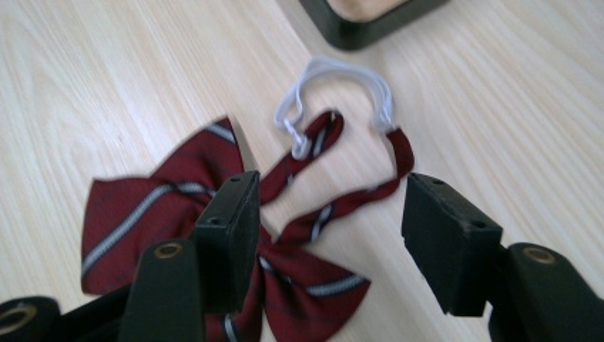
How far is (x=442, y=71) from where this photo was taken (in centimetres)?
19.1

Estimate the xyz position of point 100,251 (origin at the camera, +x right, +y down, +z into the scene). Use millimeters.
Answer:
(-103, 41, 157)

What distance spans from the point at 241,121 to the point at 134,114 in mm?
63

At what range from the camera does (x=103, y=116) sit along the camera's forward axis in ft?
0.591

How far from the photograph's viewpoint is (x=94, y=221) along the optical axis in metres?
0.161

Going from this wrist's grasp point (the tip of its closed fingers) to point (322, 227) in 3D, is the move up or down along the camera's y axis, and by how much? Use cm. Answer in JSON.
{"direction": "down", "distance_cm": 2.4}

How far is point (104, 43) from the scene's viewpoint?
0.615ft

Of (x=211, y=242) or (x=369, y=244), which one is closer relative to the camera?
(x=211, y=242)

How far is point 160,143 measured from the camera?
17.8cm

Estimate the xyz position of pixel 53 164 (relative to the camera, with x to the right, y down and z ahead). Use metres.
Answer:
(-0.141, -0.004, 0.175)

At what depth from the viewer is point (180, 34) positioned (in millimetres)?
190

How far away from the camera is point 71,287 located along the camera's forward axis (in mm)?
164

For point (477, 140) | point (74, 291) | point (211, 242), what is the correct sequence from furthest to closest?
point (477, 140)
point (74, 291)
point (211, 242)

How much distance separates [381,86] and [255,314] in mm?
145

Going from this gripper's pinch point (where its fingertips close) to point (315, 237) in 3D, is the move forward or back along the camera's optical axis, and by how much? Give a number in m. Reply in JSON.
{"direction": "forward", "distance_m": 0.051}

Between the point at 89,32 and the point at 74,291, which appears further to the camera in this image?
the point at 89,32

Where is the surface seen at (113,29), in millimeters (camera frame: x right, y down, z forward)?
(-116, -87, 189)

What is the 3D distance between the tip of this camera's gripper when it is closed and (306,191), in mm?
64

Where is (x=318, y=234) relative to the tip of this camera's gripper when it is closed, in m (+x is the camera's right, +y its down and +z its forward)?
(0.000, 0.027, 0.053)

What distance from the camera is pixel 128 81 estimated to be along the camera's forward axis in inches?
7.24

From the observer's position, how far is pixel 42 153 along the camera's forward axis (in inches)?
6.92

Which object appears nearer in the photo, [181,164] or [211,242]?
[211,242]

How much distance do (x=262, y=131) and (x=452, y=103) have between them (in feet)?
0.382

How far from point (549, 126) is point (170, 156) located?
0.739 feet

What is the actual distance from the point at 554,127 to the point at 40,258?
0.306 metres

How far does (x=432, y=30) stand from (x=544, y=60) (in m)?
0.073

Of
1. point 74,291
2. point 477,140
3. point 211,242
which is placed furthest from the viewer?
point 477,140
